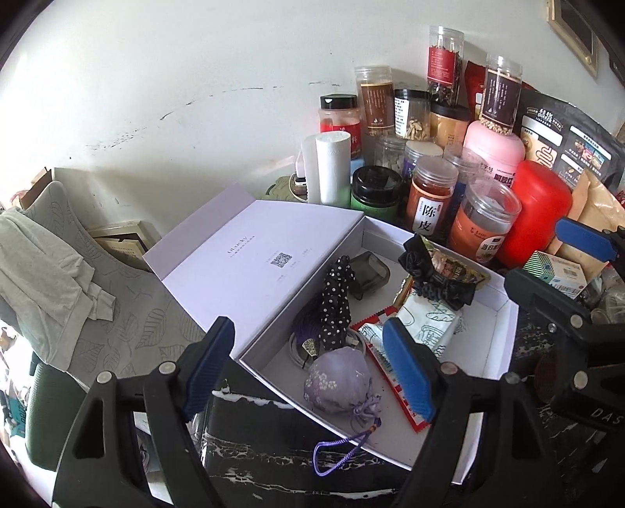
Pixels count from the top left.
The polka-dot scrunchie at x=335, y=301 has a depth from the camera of 24 centimetres.
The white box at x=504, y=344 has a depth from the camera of 18 centimetres.
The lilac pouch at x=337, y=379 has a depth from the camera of 19 centimetres.
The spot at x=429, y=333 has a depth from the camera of 19 centimetres.
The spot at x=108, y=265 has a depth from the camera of 58 centimetres.
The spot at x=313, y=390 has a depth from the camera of 20 centimetres.
